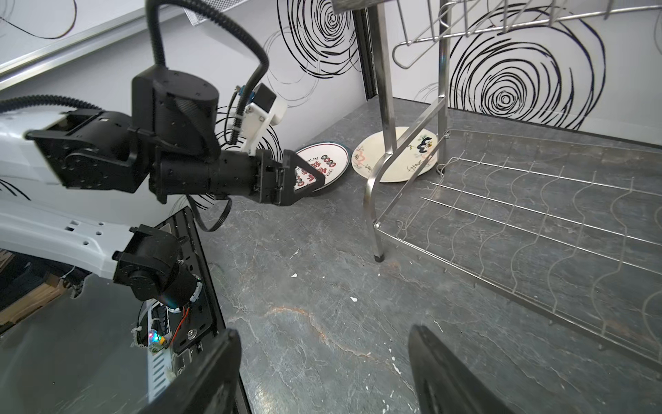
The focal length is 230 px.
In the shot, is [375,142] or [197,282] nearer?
[197,282]

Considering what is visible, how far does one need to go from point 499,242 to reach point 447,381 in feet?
1.183

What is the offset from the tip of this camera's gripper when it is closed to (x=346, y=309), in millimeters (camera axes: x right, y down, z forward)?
(35, 96, 250)

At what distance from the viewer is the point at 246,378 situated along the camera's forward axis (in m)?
0.322

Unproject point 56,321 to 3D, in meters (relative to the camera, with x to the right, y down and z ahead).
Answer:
(-0.595, 0.241, 0.510)

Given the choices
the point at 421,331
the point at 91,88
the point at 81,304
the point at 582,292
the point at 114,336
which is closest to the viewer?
the point at 421,331

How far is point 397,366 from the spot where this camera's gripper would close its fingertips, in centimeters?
24.7

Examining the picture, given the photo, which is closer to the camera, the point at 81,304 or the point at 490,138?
the point at 490,138

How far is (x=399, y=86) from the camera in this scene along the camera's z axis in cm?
77.4

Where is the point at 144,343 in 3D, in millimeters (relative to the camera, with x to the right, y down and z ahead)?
(-313, 226, 402)

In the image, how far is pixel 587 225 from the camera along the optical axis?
323mm

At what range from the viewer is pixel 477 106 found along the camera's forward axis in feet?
1.989

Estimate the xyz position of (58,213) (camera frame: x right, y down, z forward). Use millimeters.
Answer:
(-363, 10, 314)

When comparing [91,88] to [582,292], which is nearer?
[582,292]

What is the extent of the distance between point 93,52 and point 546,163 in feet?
2.909

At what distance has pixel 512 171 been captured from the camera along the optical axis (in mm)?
423

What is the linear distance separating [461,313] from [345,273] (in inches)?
6.61

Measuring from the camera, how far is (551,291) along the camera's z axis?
0.286m

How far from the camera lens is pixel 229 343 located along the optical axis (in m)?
0.083

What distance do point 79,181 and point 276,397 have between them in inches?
12.68

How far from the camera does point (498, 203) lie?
0.388 m

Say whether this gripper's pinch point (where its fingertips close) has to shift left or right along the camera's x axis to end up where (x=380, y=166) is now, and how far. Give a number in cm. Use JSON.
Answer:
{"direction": "right", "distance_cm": 7.7}

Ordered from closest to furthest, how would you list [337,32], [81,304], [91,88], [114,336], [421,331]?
1. [421,331]
2. [114,336]
3. [91,88]
4. [81,304]
5. [337,32]

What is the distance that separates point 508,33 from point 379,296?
0.578 m

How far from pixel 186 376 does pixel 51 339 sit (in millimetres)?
705

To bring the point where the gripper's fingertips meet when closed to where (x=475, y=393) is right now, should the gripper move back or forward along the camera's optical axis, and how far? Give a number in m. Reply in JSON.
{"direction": "back", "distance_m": 0.035}

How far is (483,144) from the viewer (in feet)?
1.612
